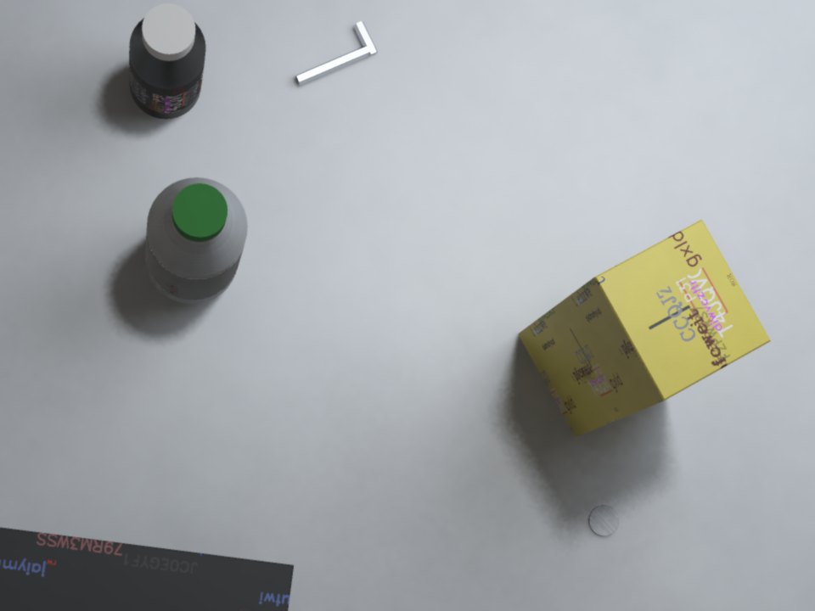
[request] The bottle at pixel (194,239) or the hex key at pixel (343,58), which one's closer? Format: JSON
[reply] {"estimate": "bottle"}
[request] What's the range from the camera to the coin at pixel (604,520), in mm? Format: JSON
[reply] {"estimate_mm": 1145}
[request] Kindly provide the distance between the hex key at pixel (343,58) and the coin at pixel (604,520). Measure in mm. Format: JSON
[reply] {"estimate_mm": 333}
